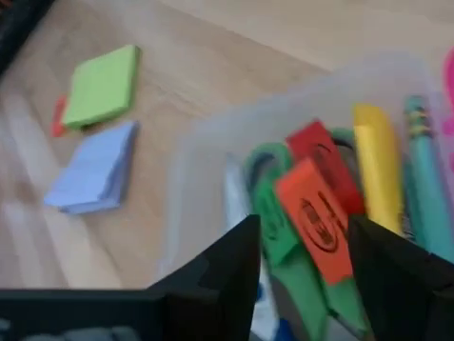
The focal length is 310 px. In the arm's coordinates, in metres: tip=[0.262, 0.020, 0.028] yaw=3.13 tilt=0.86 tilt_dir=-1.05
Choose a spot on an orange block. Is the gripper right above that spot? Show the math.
Orange block: pixel (315, 221)
Going straight down, the gripper lands at: (326, 233)
Gap right in the image ≈ -0.004 m
Gap up in the image ≈ 0.005 m
Image right, in the arm's axes = (cos(yaw), sin(yaw)) = (cos(3.13), sin(3.13)) = (-1.000, 0.012)
Image up, in the arm's axes = (-sin(yaw), cos(yaw)) = (-0.012, -1.000)
Move = gap right × image right + gap up × image up = -0.004 × (-1.000, 0.012) + 0.005 × (-0.012, -1.000) = (0.004, -0.005) m
Target = tip + move = (0.262, 0.020) + (0.004, -0.005) = (0.266, 0.015) m
Distance to move = √(0.004² + (-0.005)²) = 0.006 m
Lined up (within 0.02 m)? 0.006 < 0.02, so yes
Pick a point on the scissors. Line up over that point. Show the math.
Scissors: pixel (282, 157)
Going straight down, the gripper lands at: (326, 233)
Gap right in the image ≈ -0.025 m
Gap up in the image ≈ 0.043 m
Image right, in the arm's axes = (cos(yaw), sin(yaw)) = (cos(3.13), sin(3.13)) = (-1.000, 0.012)
Image up, in the arm's axes = (-sin(yaw), cos(yaw)) = (-0.012, -1.000)
Move = gap right × image right + gap up × image up = -0.025 × (-1.000, 0.012) + 0.043 × (-0.012, -1.000) = (0.024, -0.043) m
Target = tip + move = (0.262, 0.020) + (0.024, -0.043) = (0.286, -0.023) m
Distance to move = √(0.024² + (-0.043)²) = 0.049 m
Lined up already (within 0.02 m)? 0.049 ≥ 0.02, so no
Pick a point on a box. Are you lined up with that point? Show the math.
Box: pixel (206, 151)
Going straight down, the gripper lands at: (326, 233)
Gap right in the image ≈ -0.093 m
Gap up in the image ≈ 0.066 m
Image right, in the arm's axes = (cos(yaw), sin(yaw)) = (cos(3.13), sin(3.13)) = (-1.000, 0.012)
Image up, in the arm's axes = (-sin(yaw), cos(yaw)) = (-0.012, -1.000)
Move = gap right × image right + gap up × image up = -0.093 × (-1.000, 0.012) + 0.066 × (-0.012, -1.000) = (0.092, -0.067) m
Target = tip + move = (0.262, 0.020) + (0.092, -0.067) = (0.354, -0.047) m
Distance to move = √(0.092² + (-0.067)²) = 0.114 m
Lined up (within 0.02 m)? 0.114 ≥ 0.02, so no
